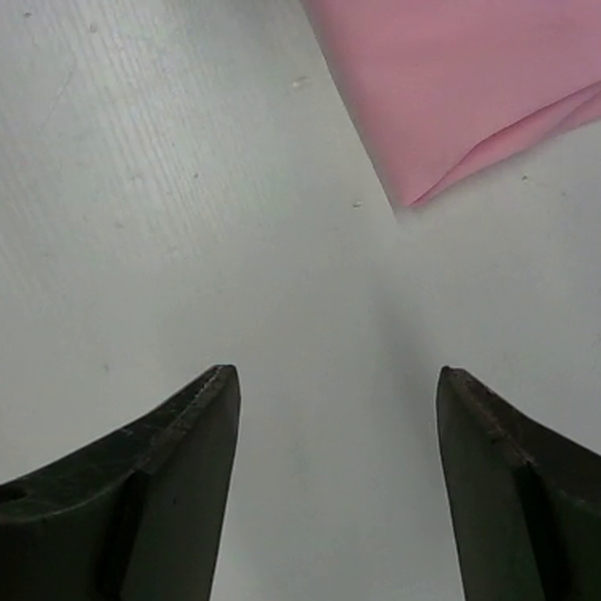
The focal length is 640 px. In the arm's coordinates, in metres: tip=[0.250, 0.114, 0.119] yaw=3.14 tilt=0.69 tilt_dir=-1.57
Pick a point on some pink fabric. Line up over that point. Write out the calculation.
Pink fabric: at (486, 29)
Going straight down, the gripper lands at: (342, 295)
Gap right in the picture ≈ 0.056 m
Gap up in the picture ≈ 0.103 m
Picture right, in the arm's axes = (cos(yaw), sin(yaw)) = (cos(3.14), sin(3.14)) = (-1.000, 0.002)
Picture up, in the arm's axes = (-sin(yaw), cos(yaw)) = (-0.002, -1.000)
Move = gap right * picture right + gap up * picture up = 0.056 * (-1.000, 0.002) + 0.103 * (-0.002, -1.000) = (-0.056, -0.103) m
New position = tip + move = (0.250, 0.114) + (-0.056, -0.103) = (0.194, 0.011) m
Distance to move = sqrt((-0.056)^2 + (-0.103)^2) = 0.117 m
Lined up already (within 0.02 m)? 0.117 >= 0.02, so no
